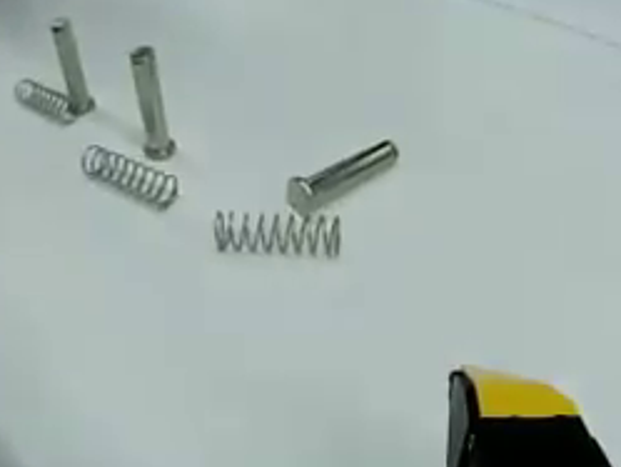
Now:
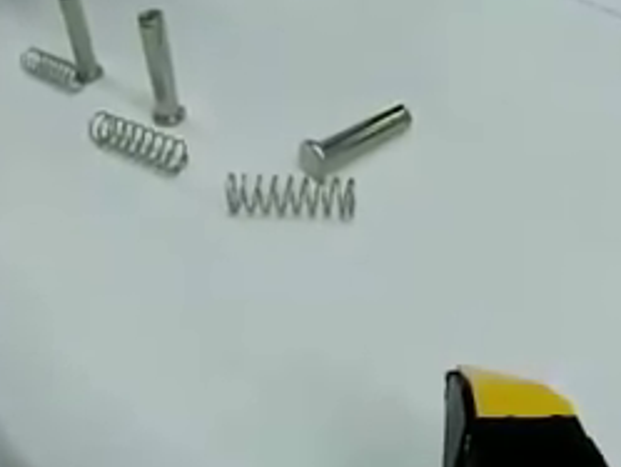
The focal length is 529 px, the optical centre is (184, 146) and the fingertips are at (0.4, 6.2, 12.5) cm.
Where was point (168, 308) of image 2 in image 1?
[157, 340]
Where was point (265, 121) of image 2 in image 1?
[256, 152]
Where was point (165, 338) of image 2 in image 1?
[155, 369]
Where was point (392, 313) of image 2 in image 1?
[378, 346]
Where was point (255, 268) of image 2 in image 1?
[243, 304]
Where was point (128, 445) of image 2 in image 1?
[121, 466]
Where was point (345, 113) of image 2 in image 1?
[333, 150]
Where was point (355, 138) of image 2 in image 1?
[342, 174]
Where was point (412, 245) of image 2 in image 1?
[398, 280]
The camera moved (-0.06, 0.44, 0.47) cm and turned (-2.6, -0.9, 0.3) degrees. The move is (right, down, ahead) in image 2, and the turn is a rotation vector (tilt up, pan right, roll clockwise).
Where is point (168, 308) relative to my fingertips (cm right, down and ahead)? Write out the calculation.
Same point in image 1: (157, 340)
Lens distortion: small
Without the rotation = (157, 340) rotated by (2.6, 0.9, -0.3) degrees = (167, 313)
Parallax in y = 313 - 308 = 5 px, too small to triangulate
Estimated depth: about 18.2 cm
Right of the camera: about -0.6 cm
Down from the camera: about 5.8 cm
From the fingertips = (right, down, depth) - fingertips = (-0.6, 5.8, 18.2) - (0.4, 6.2, 12.5) = (-1.0, -0.4, 5.7) cm
Between the fingers? no
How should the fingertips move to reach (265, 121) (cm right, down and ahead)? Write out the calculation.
Same point in image 1: (256, 152)
Lens distortion: small
Without the rotation = (256, 152) rotated by (2.6, 0.9, -0.3) degrees = (264, 128)
Parallax in y = 128 - 121 = 7 px, too small to triangulate
Estimated depth: about 25.9 cm
Right of the camera = (x - centre x) * depth / focal length = (265 - 184) * 25.9 / 529 = 4.0 cm
Down from the camera = (y - centre y) * depth / focal length = (121 - 146) * 25.9 / 529 = -1.2 cm
From the fingertips = (right, down, depth) - fingertips = (4.0, -1.2, 25.9) - (0.4, 6.2, 12.5) = (3.6, -7.4, 13.4) cm
Between the fingers? no
